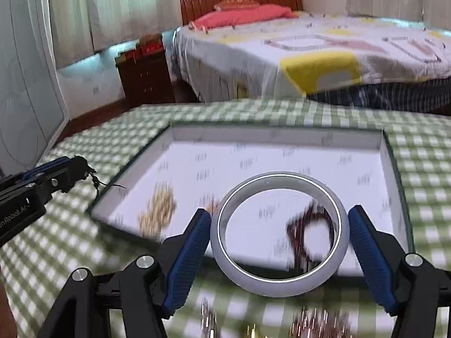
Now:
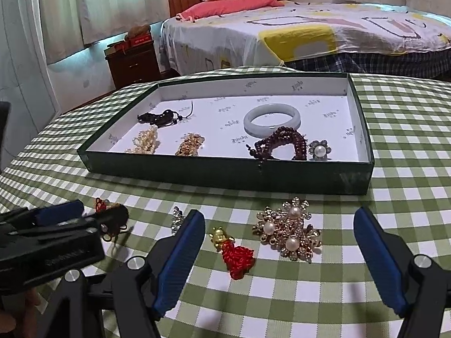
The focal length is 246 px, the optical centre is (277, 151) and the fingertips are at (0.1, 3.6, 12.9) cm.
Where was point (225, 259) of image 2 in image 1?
out of view
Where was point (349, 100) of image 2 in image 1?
[384, 161]
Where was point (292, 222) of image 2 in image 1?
[329, 334]
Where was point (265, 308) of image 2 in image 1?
out of view
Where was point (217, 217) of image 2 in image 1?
[249, 314]
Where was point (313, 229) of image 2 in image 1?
[348, 333]
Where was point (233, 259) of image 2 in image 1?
out of view
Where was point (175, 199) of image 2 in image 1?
[200, 288]
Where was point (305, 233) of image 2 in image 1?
out of view
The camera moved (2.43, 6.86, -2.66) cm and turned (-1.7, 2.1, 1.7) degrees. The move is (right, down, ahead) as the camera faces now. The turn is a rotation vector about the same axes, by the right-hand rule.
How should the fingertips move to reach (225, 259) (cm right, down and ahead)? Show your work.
Match in image 1: out of view, so can't triangulate
Estimated depth: about 14.5 cm
Right of the camera: about -3.4 cm
Down from the camera: about 7.0 cm
Offset = (right, down, depth) - fingertips = (-3.4, 7.0, 14.5) - (0.1, 3.6, 12.9) = (-3.5, 3.4, 1.6) cm
Would the fingertips close on that exact spot? no
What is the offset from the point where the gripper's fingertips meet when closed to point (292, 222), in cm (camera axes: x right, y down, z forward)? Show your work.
Match in image 1: (329, 334)
Lens distortion: too large to triangulate
Estimated depth: about 15.8 cm
Right of the camera = (x - centre x) * depth / focal length = (292 - 277) * 15.8 / 246 = 1.0 cm
Down from the camera = (y - centre y) * depth / focal length = (222 - 151) * 15.8 / 246 = 4.6 cm
Offset = (right, down, depth) - fingertips = (1.0, 4.6, 15.8) - (0.1, 3.6, 12.9) = (0.9, 1.0, 2.9) cm
Would the fingertips close on that exact spot? no
